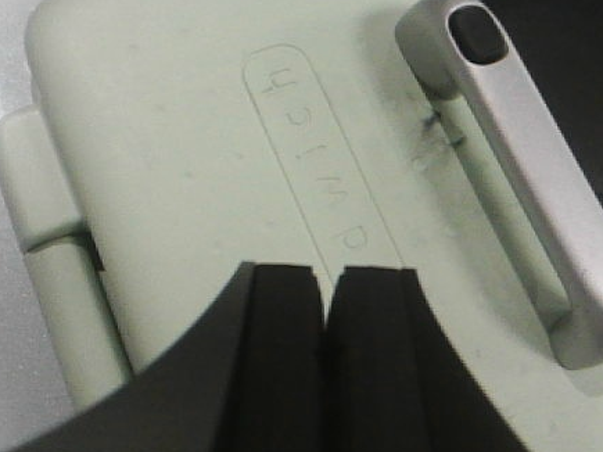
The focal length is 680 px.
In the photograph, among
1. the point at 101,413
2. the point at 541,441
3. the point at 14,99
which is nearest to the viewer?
the point at 101,413

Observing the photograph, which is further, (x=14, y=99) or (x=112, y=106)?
(x=14, y=99)

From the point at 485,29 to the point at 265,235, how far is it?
103 millimetres

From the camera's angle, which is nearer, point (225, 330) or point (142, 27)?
point (225, 330)

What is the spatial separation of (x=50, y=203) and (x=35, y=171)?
1.3 cm

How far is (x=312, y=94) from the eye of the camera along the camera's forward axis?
0.820ft

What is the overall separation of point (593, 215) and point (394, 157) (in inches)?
2.81

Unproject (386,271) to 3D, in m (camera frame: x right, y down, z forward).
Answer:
(0.014, 0.007, 0.114)

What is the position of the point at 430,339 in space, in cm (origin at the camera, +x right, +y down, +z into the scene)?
(1.8, 1.6, 9.6)

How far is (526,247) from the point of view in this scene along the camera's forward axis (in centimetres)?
24.4

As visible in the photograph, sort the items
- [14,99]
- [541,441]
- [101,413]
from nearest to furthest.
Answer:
[101,413] → [541,441] → [14,99]

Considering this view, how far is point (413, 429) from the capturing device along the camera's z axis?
0.078 m

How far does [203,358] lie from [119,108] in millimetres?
171

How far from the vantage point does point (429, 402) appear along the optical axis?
0.270ft

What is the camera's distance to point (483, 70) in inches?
8.62

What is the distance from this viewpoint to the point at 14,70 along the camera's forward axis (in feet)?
1.123

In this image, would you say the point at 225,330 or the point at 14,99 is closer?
the point at 225,330

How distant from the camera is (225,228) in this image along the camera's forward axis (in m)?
0.236

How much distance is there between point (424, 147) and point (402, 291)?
15.0 centimetres

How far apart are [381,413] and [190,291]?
158 millimetres

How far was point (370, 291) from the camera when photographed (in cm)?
10.8

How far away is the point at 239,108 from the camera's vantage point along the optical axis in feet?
0.805

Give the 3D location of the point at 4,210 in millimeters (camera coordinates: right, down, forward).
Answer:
(-138, -8, 325)
